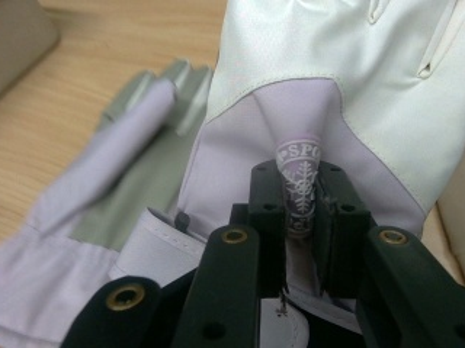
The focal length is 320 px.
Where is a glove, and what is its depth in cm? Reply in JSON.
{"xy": [353, 86], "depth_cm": 10.3}
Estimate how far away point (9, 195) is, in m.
0.261
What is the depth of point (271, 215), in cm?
7.6
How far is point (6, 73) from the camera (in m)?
0.332
